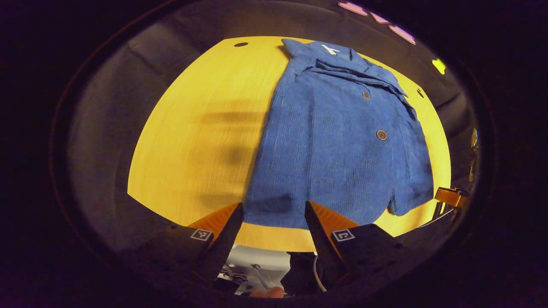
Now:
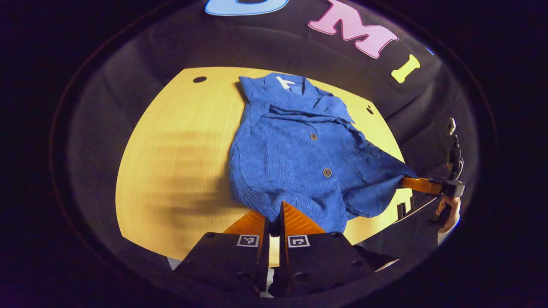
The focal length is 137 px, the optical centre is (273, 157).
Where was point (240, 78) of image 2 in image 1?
[283, 40]
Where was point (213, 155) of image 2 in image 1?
[253, 103]
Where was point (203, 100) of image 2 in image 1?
[244, 59]
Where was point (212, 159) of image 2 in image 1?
[251, 108]
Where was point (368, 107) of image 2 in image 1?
[418, 90]
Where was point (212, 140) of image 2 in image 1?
[252, 89]
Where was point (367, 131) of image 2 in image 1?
[418, 112]
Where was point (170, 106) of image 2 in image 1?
[207, 67]
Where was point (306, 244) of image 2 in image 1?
on the gripper
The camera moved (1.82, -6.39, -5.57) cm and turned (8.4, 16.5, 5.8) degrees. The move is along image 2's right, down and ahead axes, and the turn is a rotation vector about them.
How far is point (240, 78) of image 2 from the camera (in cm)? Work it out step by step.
In image 1: (283, 40)
Lens distortion: too large to triangulate
Depth ≈ 36.0 cm
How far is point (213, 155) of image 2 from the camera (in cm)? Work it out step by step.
In image 1: (253, 103)
Lens distortion: too large to triangulate
Depth ≈ 27.7 cm
